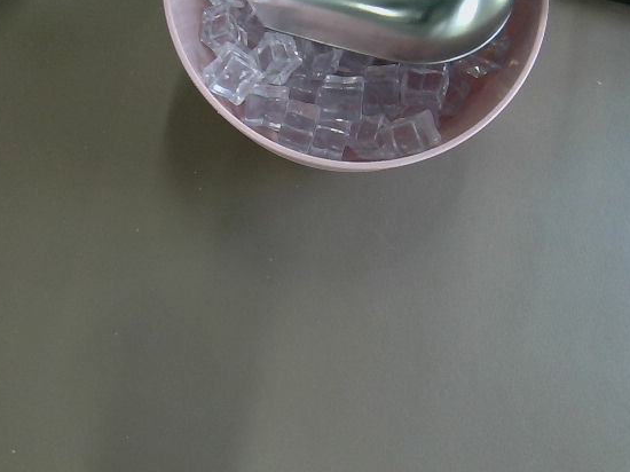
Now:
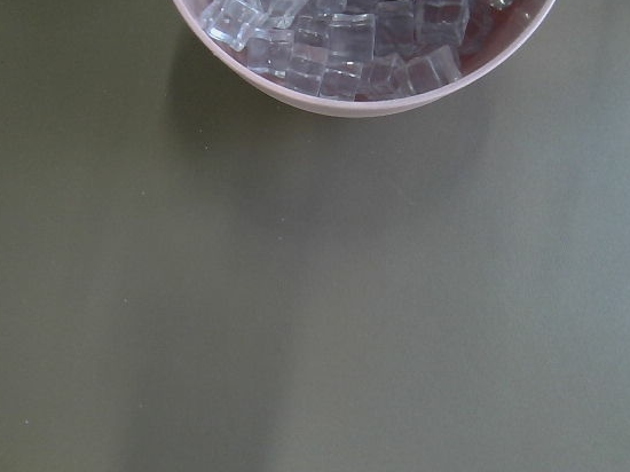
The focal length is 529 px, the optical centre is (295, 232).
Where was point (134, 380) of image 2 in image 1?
[122, 412]
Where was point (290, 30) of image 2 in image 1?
[285, 87]
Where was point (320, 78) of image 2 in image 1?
[312, 134]
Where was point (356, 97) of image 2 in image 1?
[345, 151]
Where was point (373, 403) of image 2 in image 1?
[352, 437]
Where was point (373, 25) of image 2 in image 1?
[362, 89]
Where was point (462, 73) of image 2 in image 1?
[442, 136]
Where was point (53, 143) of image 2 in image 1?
[51, 179]
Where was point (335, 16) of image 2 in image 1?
[327, 77]
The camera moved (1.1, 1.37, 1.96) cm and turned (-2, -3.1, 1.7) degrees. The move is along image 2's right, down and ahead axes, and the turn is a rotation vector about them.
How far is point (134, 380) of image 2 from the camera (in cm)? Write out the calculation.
In image 1: (122, 412)
Lens distortion: small
With the camera's turn undone = (122, 412) rotated by (2, 3.1, -1.7) degrees = (160, 393)
Parallax in x = 160 - 134 = 26 px
Pixels from centre = 160 - 295 = -135 px
Depth = (focal length * move right - pixels from centre * move ahead) / parallax = (529 * 1.1 - (-135) * 1.96) / 26 = (581.9 - (-264.6)) / 26 = 846.5 / 26 = 32.6 cm
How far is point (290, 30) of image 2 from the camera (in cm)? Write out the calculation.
In image 1: (285, 87)
Lens distortion: small
With the camera's turn undone = (285, 87) rotated by (2, 3.1, -1.7) degrees = (309, 67)
Parallax in y = 67 - 30 = 37 px
Pixels from centre = 67 - 232 = -165 px
Depth = (focal length * move down - pixels from centre * move ahead) / parallax = (529 * 1.37 - (-165) * 1.96) / 37 = (724.73 - (-323.4)) / 37 = 1048.13 / 37 = 28.3 cm
